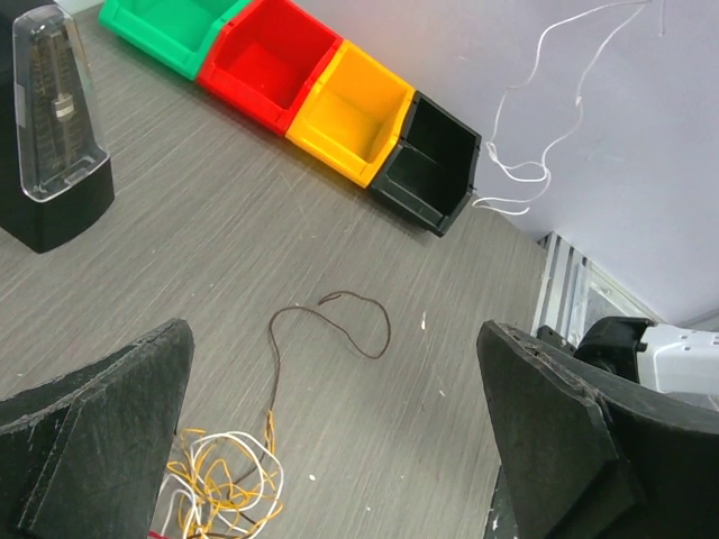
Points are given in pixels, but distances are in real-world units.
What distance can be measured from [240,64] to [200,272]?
0.33 metres

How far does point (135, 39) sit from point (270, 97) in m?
0.17

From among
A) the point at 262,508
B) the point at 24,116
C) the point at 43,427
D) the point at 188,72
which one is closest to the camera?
the point at 43,427

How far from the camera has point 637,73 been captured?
0.64m

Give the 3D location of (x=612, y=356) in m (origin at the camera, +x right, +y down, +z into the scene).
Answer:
(0.273, 0.094, 0.524)

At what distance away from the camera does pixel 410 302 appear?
1.978 feet

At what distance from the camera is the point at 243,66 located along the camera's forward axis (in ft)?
2.15

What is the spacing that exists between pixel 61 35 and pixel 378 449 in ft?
1.42

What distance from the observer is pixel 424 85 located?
759 mm

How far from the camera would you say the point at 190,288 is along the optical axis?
47.1cm

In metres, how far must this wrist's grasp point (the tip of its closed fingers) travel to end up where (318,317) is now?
0.38

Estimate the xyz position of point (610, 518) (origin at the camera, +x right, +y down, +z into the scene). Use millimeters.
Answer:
(41, 40, 78)

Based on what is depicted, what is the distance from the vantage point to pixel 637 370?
0.50 m

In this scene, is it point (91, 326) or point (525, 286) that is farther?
point (525, 286)

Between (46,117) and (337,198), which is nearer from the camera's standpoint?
(46,117)

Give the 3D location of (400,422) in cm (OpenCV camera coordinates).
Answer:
(4.3, 16.2, 51.3)

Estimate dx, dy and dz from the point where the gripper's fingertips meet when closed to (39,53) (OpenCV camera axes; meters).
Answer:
(-0.199, -0.157, 0.156)

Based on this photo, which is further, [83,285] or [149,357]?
[83,285]

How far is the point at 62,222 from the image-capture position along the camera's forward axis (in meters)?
0.41

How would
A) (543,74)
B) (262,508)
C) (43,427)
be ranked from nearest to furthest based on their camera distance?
(43,427), (262,508), (543,74)

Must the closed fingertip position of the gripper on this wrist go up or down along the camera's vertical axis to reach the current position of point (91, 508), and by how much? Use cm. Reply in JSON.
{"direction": "down", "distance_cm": 2.5}

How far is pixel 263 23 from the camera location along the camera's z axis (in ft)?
2.19

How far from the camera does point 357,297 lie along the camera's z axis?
1.858 ft

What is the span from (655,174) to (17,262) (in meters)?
0.80

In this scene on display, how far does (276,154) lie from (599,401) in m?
0.57

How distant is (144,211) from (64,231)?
0.08 m

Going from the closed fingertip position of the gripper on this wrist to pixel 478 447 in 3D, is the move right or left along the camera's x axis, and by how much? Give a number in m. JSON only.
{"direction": "right", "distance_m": 0.139}
